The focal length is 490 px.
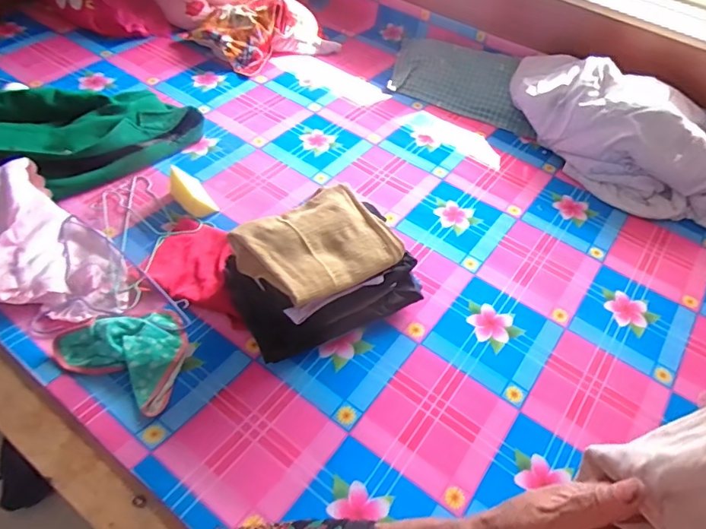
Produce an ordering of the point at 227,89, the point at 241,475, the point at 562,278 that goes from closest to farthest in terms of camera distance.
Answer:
the point at 241,475 < the point at 562,278 < the point at 227,89

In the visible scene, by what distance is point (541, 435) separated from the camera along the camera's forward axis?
0.932m

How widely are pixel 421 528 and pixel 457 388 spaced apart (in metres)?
0.637

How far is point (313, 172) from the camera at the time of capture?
1.355 meters

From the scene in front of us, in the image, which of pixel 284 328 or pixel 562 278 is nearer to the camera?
pixel 284 328

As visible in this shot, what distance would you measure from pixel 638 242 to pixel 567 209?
7.71 inches

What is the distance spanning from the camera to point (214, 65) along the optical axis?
163.4 cm

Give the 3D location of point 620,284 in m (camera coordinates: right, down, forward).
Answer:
(0.642, 0.048, 1.164)

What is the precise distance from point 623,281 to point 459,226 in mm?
413

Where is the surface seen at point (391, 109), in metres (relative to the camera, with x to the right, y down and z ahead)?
(0.123, -0.497, 1.563)

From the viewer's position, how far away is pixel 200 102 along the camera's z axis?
1515mm

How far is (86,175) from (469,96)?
1.189 meters

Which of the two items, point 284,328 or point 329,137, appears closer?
point 284,328

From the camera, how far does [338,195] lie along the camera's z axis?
1023 millimetres

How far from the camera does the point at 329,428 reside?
908 mm

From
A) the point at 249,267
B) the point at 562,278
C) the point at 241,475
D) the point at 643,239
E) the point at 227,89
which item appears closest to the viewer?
the point at 241,475

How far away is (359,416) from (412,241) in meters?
0.468

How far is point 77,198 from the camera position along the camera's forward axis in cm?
132.6

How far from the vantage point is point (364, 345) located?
1018mm

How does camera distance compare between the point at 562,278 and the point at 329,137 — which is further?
the point at 329,137

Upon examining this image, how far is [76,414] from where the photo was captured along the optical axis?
0.896 meters

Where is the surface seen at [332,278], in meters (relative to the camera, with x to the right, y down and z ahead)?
(-0.037, 0.026, 0.901)

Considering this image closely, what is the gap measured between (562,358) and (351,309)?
0.463 m
